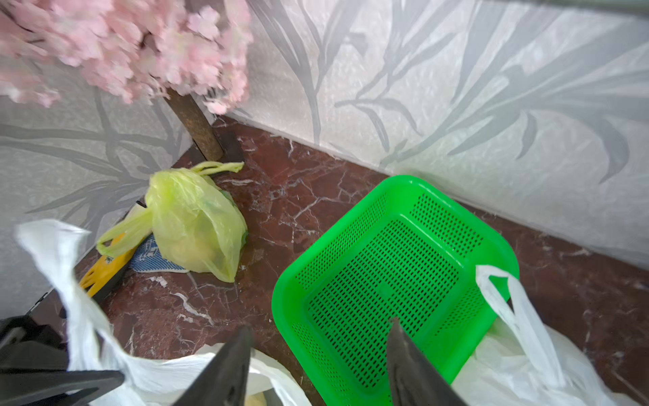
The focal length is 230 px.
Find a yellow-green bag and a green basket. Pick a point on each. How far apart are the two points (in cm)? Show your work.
Yellow-green bag: pixel (192, 216), depth ~ 43.0 cm
Green basket: pixel (393, 263), depth ~ 48.1 cm
Gap across the image ~ 40.7 cm
Depth gap = 48.1 - 43.0 = 5.1 cm
Total distance = sqrt(gap across the image**2 + depth gap**2) = sqrt(40.7**2 + 5.1**2) = 41.0 cm
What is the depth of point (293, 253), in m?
0.516
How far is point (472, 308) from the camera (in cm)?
37.9
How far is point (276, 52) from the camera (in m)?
0.526
